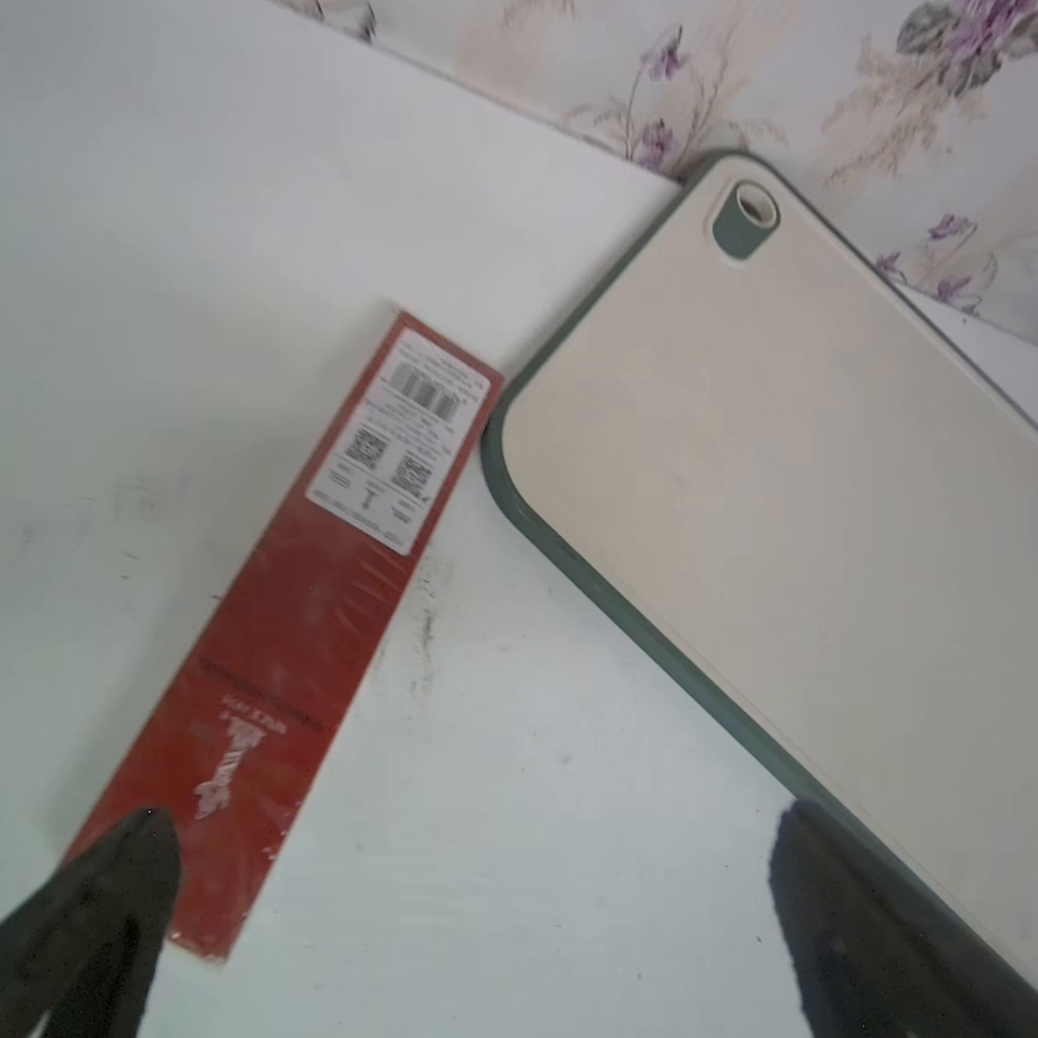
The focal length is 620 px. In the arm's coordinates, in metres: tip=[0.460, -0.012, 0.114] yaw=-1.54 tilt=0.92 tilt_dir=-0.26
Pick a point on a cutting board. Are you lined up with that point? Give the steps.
Cutting board: pixel (761, 459)
Spot straight below the gripper: (357, 796)
Offset right in the picture: about 0.179 m
Offset up in the picture: about 0.130 m
Picture right, in the arm's axes = (cos(yaw), sin(yaw)) = (cos(-1.54), sin(-1.54)) = (0.031, -1.000)
Picture up, in the arm's axes = (-sin(yaw), cos(yaw)) = (1.000, 0.031)
Move = offset right * picture right + offset up * picture up = 0.179 * (0.031, -1.000) + 0.130 * (1.000, 0.031) = (0.136, -0.175) m
New position = tip + move = (0.460, -0.012) + (0.136, -0.175) = (0.596, -0.187) m
Length of the move = sqrt(0.136^2 + (-0.175)^2) = 0.222 m
Lined up (within 0.02 m)? 0.222 >= 0.02, so no
